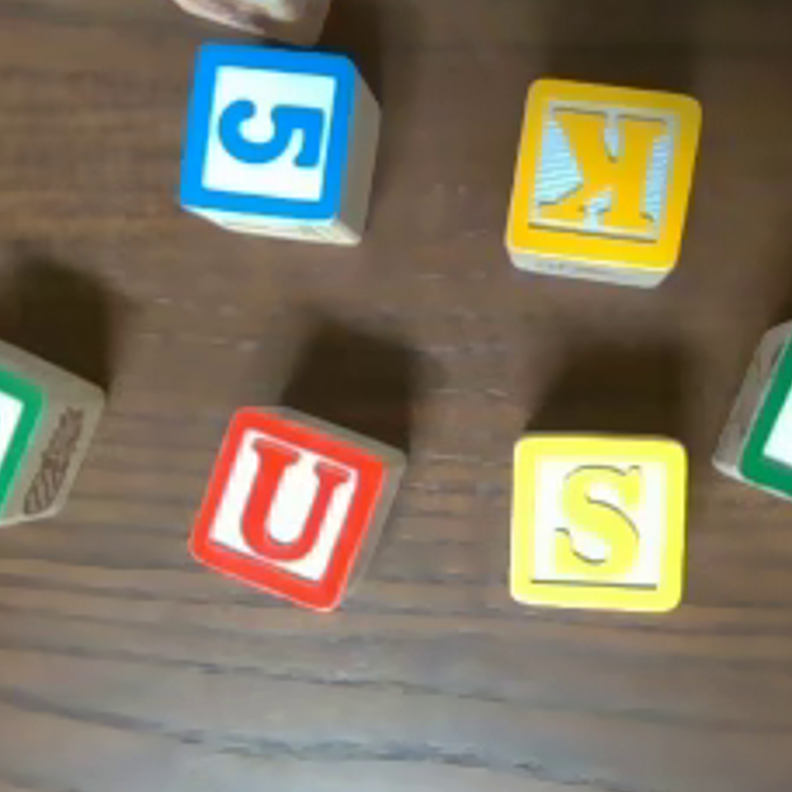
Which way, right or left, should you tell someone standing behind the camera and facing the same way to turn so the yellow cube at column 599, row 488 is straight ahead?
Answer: right
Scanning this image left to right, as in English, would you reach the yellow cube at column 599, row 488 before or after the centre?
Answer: after
